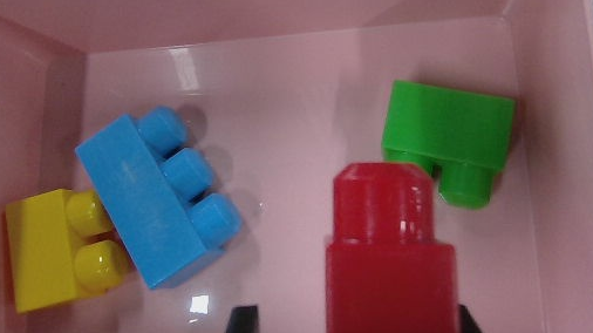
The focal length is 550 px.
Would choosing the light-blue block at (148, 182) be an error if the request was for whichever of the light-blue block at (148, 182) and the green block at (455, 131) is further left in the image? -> No.
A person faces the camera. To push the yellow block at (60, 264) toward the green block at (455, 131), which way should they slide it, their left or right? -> Left.
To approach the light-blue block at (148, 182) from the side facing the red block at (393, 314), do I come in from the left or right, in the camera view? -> Right.
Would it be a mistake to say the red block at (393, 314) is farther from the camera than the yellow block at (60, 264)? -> Yes.
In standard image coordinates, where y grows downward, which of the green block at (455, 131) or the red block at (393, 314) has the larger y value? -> The red block.
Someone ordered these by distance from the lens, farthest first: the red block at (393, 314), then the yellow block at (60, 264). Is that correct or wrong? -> Wrong.
